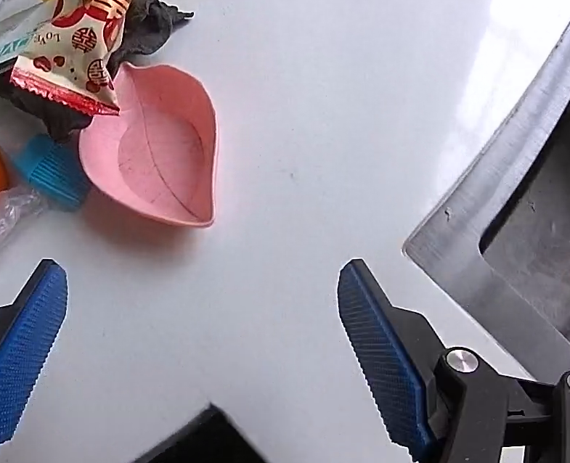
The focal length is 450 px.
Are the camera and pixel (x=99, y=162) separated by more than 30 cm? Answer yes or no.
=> No.
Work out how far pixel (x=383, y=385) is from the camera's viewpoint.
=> Approximately 9.2 cm.
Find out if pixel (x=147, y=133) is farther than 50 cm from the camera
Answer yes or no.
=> No.
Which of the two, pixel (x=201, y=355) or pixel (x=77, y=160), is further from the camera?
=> Pixel (x=77, y=160).
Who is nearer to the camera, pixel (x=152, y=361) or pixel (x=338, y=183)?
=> Pixel (x=152, y=361).
